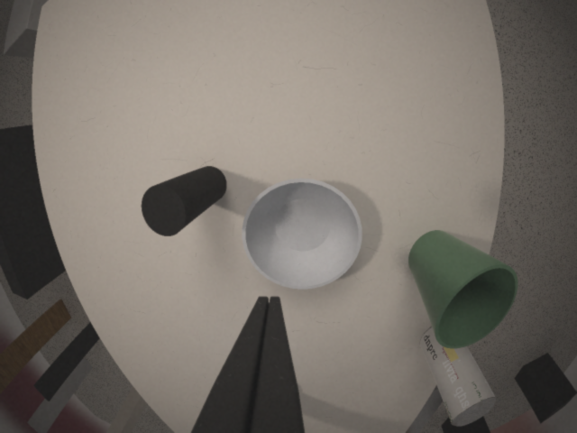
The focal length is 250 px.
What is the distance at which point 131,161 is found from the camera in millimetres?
221

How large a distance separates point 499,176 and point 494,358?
7.738 feet

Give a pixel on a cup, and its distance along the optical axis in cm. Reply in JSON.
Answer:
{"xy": [447, 275], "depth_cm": 15.1}

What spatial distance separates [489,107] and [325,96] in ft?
0.566

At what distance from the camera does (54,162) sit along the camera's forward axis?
0.746 feet

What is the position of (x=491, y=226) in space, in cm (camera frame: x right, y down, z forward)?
(23.1, 1.2, 21.4)

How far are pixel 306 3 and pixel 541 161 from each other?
1625 millimetres

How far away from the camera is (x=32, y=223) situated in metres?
0.798

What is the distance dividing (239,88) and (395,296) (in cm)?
26.4

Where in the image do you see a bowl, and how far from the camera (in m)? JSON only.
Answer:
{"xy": [302, 234], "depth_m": 0.228}

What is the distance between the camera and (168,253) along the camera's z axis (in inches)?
9.91

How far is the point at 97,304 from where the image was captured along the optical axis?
29.9 centimetres

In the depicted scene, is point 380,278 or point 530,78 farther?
point 530,78

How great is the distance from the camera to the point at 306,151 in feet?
0.681

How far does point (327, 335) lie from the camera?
0.273m

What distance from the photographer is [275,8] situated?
166 millimetres

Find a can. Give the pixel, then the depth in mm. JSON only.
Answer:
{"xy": [458, 381], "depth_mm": 172}

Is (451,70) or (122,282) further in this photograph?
(122,282)

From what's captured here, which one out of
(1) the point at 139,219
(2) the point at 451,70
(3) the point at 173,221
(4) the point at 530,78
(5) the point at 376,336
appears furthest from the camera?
(4) the point at 530,78

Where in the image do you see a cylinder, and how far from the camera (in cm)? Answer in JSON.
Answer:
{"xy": [182, 199], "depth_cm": 14.1}

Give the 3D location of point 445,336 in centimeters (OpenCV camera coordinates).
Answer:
(13.0, 10.0, 15.9)
